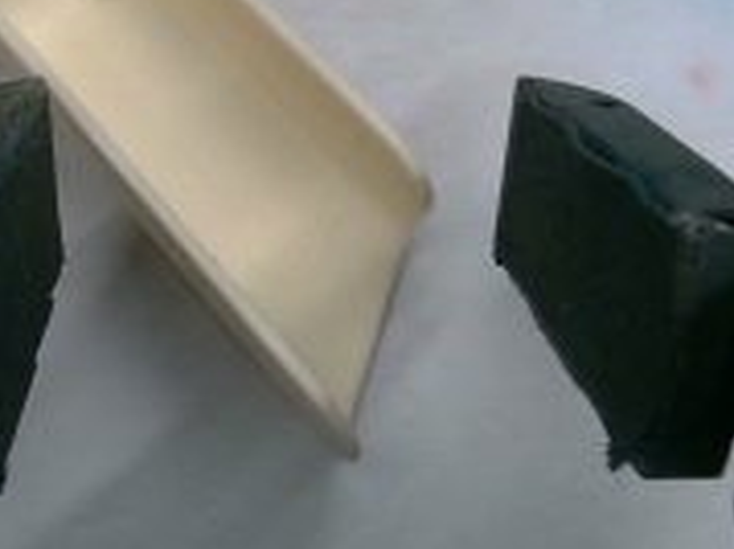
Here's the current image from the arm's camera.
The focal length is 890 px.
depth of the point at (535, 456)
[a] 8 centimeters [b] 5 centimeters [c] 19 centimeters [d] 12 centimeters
[d]

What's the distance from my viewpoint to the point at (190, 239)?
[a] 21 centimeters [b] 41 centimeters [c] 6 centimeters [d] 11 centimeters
[d]

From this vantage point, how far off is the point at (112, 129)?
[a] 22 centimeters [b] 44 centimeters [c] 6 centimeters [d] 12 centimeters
[d]

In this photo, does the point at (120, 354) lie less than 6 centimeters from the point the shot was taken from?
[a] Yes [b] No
[b]

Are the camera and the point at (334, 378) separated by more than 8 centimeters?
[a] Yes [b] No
[a]

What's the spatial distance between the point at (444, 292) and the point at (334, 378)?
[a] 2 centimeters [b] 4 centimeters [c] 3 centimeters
[a]

